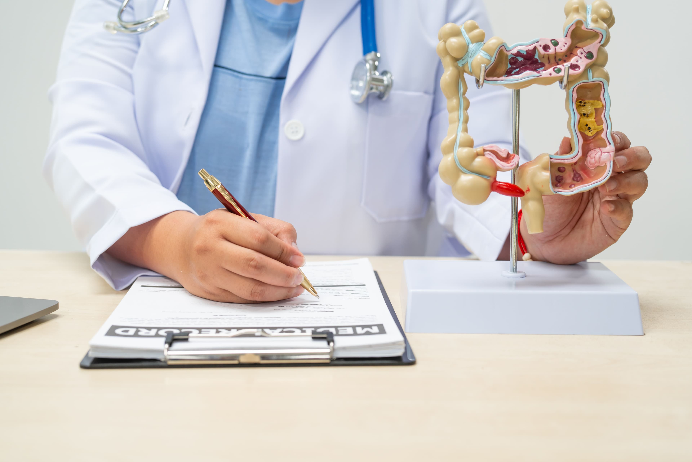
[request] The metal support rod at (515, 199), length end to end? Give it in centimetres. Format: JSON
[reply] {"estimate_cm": 14.3}
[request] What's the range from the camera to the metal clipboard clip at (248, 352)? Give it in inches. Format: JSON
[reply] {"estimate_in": 16.9}
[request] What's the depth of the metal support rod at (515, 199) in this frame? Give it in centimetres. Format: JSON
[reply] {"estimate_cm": 52.6}
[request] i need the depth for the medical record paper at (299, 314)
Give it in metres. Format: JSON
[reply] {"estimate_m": 0.493}
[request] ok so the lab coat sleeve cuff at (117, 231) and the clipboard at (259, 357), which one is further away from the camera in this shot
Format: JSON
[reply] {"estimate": "lab coat sleeve cuff"}
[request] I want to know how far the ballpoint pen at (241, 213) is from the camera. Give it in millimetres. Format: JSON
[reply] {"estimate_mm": 543}
